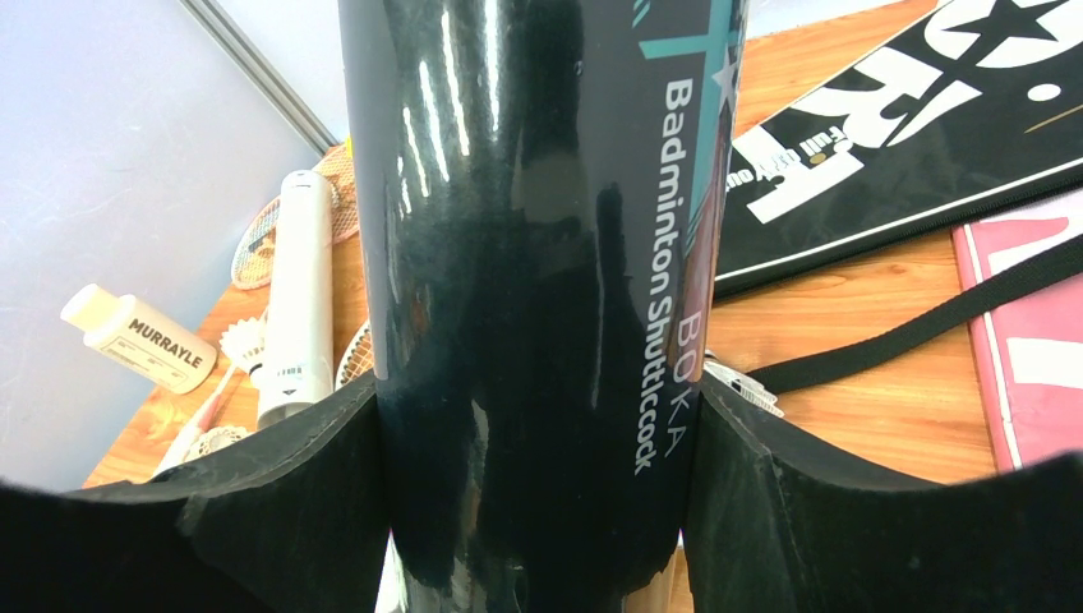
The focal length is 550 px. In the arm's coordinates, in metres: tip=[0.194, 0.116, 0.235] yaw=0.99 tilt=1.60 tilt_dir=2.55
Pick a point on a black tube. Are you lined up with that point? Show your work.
Black tube: pixel (543, 107)
Going straight down, the gripper lands at: (702, 579)
Error right in the picture ≈ 0.045 m (as if seen from straight overhead; perspective puts the point's pixel left of the landing spot)
Error up in the picture ≈ -0.019 m (as if seen from straight overhead; perspective puts the point's pixel above the landing spot)
Picture right, in the arm's axes = (cos(yaw), sin(yaw)) = (cos(0.99), sin(0.99)) = (0.549, 0.836)
Picture up, in the arm's axes = (-sin(yaw), cos(yaw)) = (-0.836, 0.549)
Move = error right × picture right + error up × picture up = 0.045 × (0.549, 0.836) + (-0.019) × (-0.836, 0.549) = (0.041, 0.027) m
Goal = tip + move = (0.194, 0.116) + (0.041, 0.027) = (0.235, 0.143) m
Length of the move = √(0.041² + 0.027²) = 0.049 m
Lined up (within 0.02 m)? 0.049 ≥ 0.02, so no
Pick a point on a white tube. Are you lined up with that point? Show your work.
White tube: pixel (299, 383)
Going straight down, the gripper lands at: (702, 579)
Error right in the picture ≈ -0.315 m
Error up in the picture ≈ 0.185 m
Picture right, in the arm's axes = (cos(yaw), sin(yaw)) = (cos(0.99), sin(0.99)) = (0.549, 0.836)
Picture up, in the arm's axes = (-sin(yaw), cos(yaw)) = (-0.836, 0.549)
Move = error right × picture right + error up × picture up = -0.315 × (0.549, 0.836) + 0.185 × (-0.836, 0.549) = (-0.328, -0.162) m
Goal = tip + move = (0.194, 0.116) + (-0.328, -0.162) = (-0.134, -0.046) m
Length of the move = √((-0.328)² + (-0.162)²) = 0.366 m
Lined up (within 0.02 m)? 0.366 ≥ 0.02, so no
